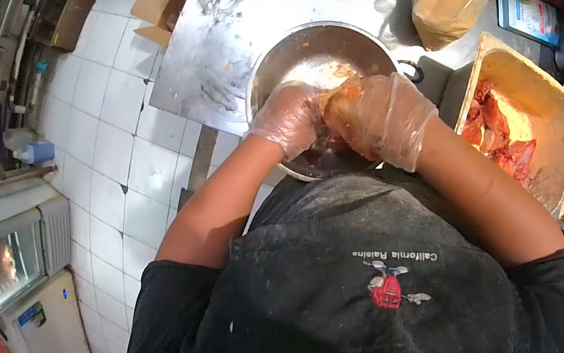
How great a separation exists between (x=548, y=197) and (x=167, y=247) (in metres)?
0.699

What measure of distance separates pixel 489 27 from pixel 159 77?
730 millimetres

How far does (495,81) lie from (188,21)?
2.073 feet

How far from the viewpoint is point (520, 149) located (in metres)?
0.435

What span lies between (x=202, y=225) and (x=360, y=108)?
9.82 inches

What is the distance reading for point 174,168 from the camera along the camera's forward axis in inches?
57.57

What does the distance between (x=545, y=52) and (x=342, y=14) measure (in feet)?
1.770

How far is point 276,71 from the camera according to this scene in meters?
0.448

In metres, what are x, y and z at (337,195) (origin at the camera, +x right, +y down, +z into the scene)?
(0.067, 0.024, 0.341)

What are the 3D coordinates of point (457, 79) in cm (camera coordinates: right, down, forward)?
(33.3, -18.4, 44.4)

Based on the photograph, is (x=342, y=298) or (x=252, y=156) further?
(x=252, y=156)

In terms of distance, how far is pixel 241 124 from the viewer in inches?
19.95

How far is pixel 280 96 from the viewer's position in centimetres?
39.5

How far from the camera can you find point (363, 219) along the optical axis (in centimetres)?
26.6

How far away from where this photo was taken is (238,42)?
1.589 ft

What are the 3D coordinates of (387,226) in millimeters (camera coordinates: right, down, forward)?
(102, 51, 264)

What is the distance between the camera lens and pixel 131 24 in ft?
4.240

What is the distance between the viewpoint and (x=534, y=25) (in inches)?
15.46

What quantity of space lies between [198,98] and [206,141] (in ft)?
3.181
